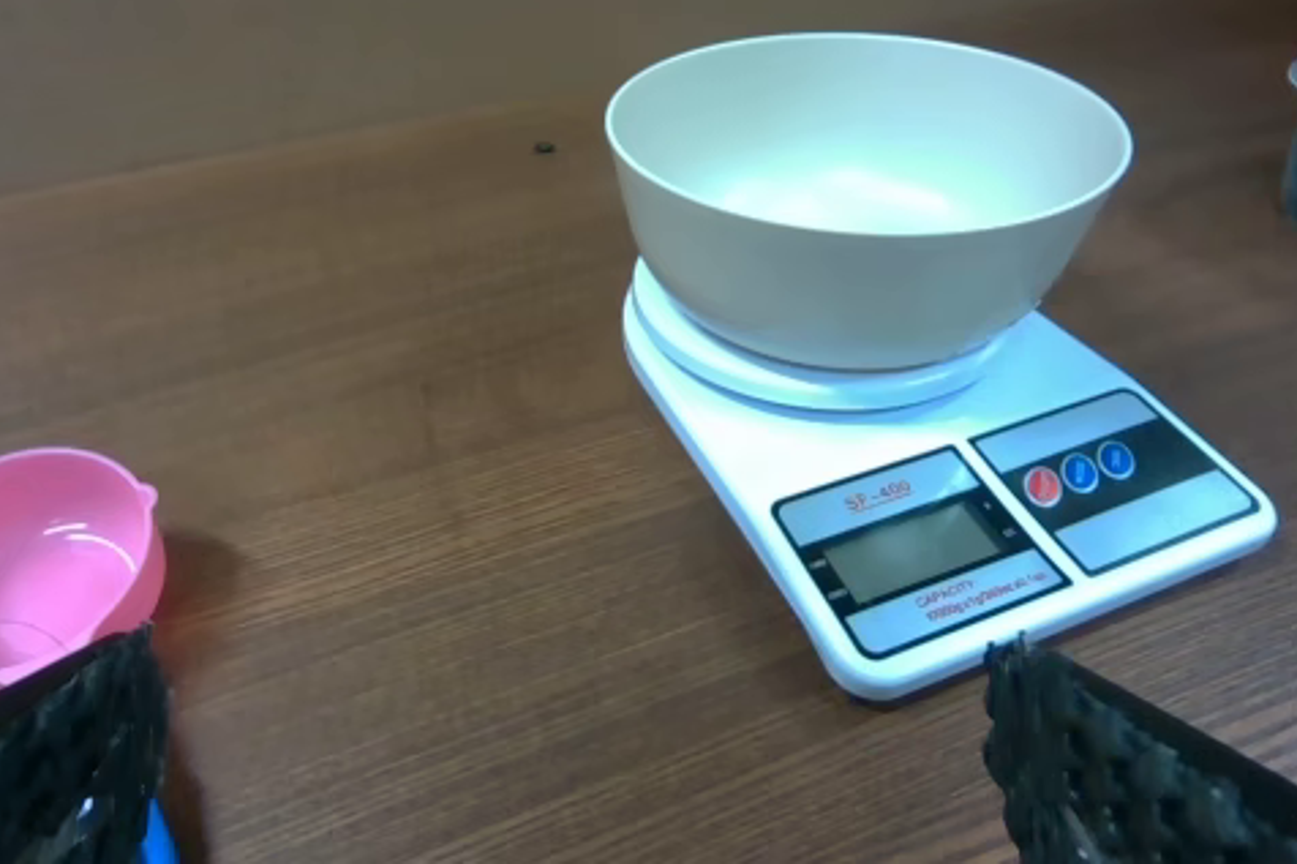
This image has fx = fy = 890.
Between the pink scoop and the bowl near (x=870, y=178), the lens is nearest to the pink scoop.
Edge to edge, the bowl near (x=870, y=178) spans fourteen centimetres.
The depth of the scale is twenty-seven centimetres.
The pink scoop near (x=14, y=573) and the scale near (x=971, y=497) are thirty centimetres apart.
